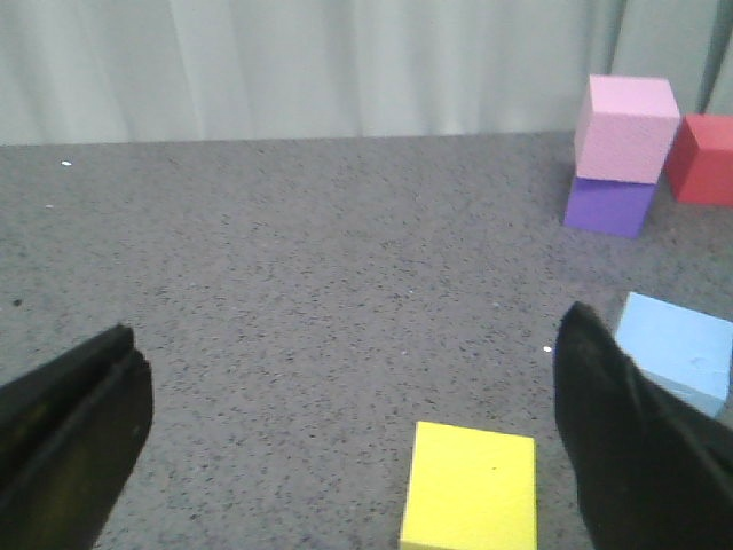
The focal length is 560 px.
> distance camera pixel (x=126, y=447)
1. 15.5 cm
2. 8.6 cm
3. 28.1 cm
2.
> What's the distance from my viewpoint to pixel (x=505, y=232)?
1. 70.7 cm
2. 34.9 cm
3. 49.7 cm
3.
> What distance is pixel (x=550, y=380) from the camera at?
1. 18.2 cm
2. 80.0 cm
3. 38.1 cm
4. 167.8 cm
3.
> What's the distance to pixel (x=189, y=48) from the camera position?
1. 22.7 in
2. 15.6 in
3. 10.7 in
1.
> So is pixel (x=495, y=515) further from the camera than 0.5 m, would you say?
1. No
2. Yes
1.
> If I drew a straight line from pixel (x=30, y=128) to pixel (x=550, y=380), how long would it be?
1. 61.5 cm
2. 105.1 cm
1.
